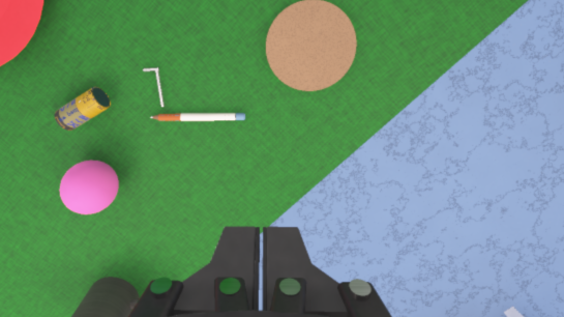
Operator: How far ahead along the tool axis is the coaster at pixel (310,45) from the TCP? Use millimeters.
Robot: 259 millimeters in the pointing direction.
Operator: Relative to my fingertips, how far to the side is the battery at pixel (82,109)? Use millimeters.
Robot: It's 185 millimeters to the left.
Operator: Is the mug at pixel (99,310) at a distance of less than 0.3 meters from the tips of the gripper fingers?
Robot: No.
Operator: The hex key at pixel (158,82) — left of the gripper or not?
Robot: Yes.
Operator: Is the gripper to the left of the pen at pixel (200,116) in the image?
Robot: No.
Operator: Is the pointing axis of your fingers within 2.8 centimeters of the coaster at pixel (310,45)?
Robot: No.
